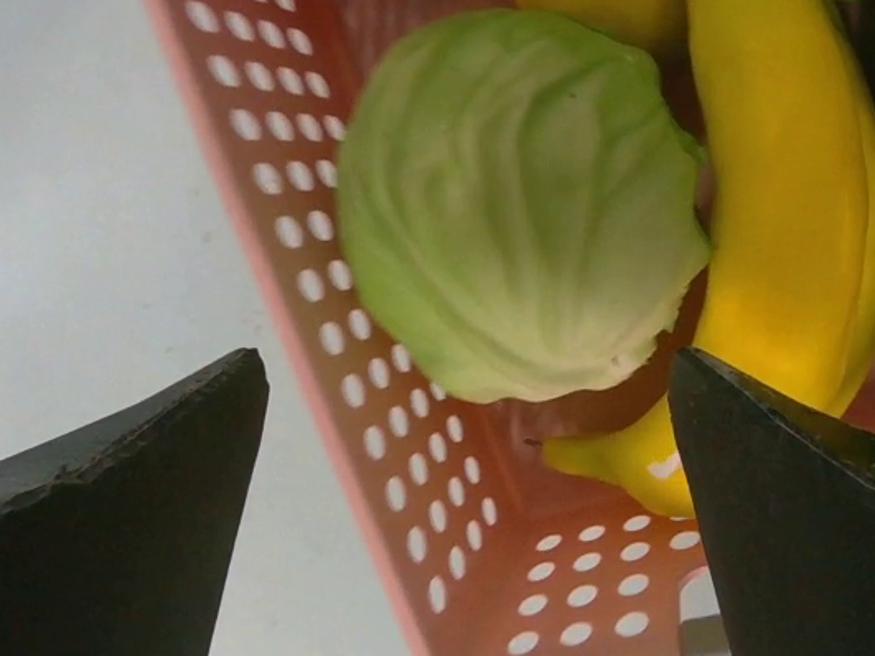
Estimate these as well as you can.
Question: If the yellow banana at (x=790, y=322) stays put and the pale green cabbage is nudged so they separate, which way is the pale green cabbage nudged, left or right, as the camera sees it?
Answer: left

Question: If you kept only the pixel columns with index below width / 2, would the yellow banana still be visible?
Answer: no

